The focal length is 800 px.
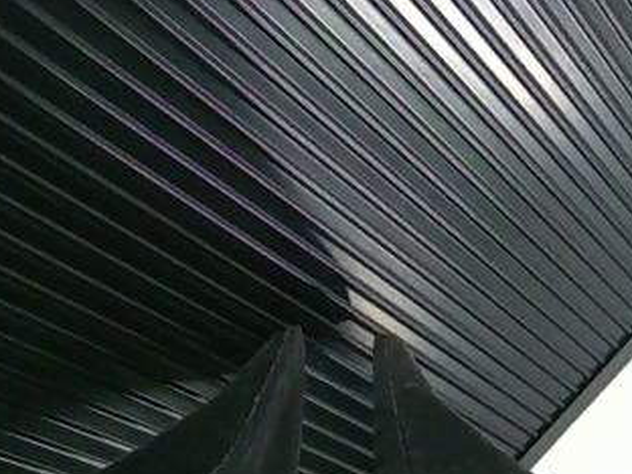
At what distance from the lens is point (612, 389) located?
30.8cm

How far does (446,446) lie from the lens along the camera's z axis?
0.292ft

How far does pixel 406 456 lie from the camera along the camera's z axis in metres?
0.087

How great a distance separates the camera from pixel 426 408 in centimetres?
10.3

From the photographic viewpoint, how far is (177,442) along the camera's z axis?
94mm
